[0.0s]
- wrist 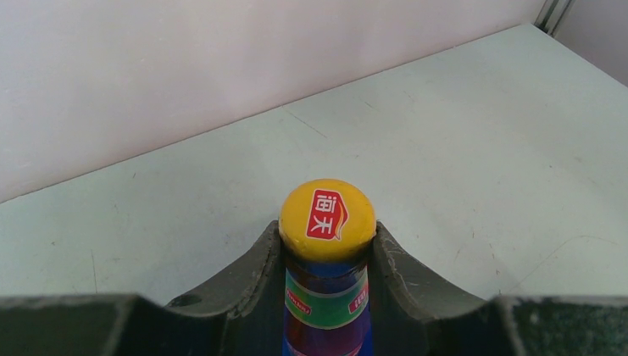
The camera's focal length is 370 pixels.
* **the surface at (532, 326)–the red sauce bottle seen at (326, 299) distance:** 11 centimetres.
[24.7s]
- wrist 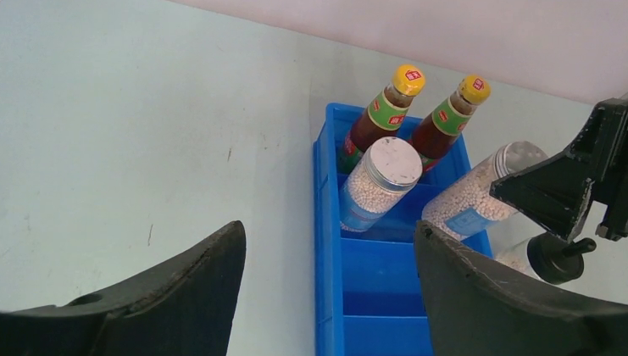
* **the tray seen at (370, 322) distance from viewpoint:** 40 centimetres.
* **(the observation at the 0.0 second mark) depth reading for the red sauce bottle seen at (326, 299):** 14 centimetres.
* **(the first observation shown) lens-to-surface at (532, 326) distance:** 3 centimetres.
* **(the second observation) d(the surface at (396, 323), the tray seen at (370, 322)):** 3 centimetres.
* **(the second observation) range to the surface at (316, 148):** 51 centimetres.
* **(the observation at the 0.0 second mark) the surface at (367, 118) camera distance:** 44 centimetres.
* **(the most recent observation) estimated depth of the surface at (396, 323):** 41 centimetres.
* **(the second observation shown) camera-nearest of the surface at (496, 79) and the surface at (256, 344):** The surface at (256, 344).
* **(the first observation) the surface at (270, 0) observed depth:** 36 centimetres.
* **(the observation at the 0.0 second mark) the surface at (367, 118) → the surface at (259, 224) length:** 19 centimetres.
